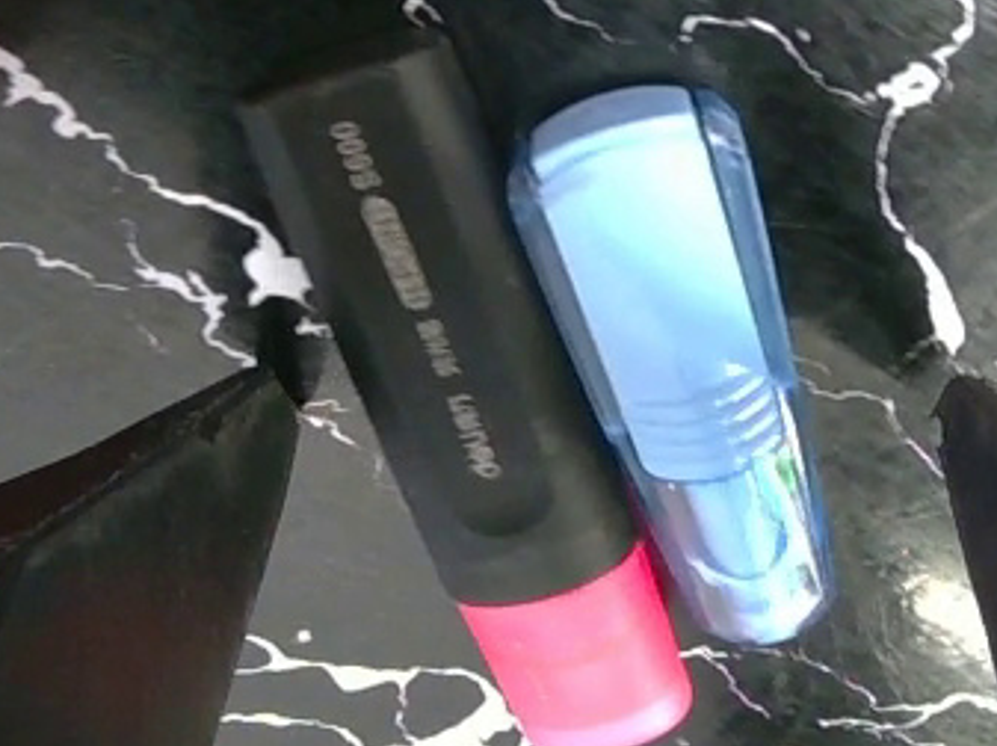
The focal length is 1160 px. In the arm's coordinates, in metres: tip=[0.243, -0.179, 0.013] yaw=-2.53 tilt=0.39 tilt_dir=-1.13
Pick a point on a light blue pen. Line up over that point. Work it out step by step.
Light blue pen: pixel (631, 187)
Spot straight below the gripper: (610, 394)
Error right in the picture ≈ 0.001 m
Error up in the picture ≈ 0.033 m
Picture right, in the arm's axes = (cos(yaw), sin(yaw)) = (cos(-2.53), sin(-2.53)) = (-0.819, -0.574)
Picture up, in the arm's axes = (-sin(yaw), cos(yaw)) = (0.574, -0.819)
Move = error right × picture right + error up × picture up = 0.001 × (-0.819, -0.574) + 0.033 × (0.574, -0.819) = (0.018, -0.028) m
Target = tip + move = (0.243, -0.179) + (0.018, -0.028) = (0.261, -0.207) m
Distance to move = √(0.018² + (-0.028)²) = 0.033 m
Lined up to begin with (within 0.02 m)? 0.033 ≥ 0.02, so no
